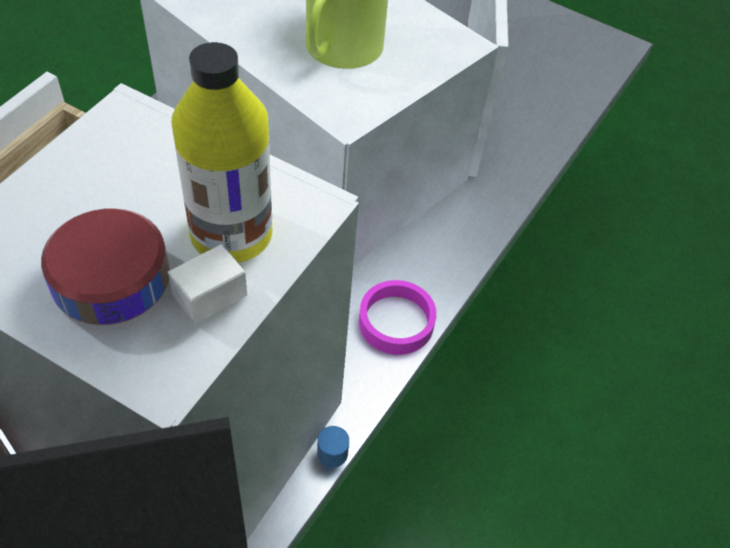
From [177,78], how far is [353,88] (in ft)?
0.90

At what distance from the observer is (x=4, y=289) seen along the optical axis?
0.60 m

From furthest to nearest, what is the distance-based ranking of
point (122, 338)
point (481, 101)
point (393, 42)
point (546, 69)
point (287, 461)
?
point (546, 69), point (481, 101), point (393, 42), point (287, 461), point (122, 338)

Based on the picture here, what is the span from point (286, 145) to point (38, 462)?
0.59 m

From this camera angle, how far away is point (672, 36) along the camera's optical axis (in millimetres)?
2464

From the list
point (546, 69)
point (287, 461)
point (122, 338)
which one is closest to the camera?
point (122, 338)

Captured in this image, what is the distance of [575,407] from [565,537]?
275 mm

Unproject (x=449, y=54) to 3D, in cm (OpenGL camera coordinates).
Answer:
(9.9, 25.6, -96.8)

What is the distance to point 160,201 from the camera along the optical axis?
25.92 inches

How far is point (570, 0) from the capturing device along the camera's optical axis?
254.0cm

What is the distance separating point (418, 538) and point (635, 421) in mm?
515

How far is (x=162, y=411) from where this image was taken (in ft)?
1.80

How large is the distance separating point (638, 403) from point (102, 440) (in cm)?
146.4

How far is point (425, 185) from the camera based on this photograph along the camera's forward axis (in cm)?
107.3

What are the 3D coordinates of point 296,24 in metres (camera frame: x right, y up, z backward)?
(-0.082, 0.296, -0.984)

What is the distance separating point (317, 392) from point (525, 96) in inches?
26.30

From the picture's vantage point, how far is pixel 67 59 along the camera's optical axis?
2230 millimetres

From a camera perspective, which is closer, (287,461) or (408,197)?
(287,461)

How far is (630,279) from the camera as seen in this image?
1898 mm

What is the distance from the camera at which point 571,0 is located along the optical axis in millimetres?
2540

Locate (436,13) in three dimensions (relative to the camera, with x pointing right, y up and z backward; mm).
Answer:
(88, 319, -1014)

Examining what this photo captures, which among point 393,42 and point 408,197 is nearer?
point 393,42
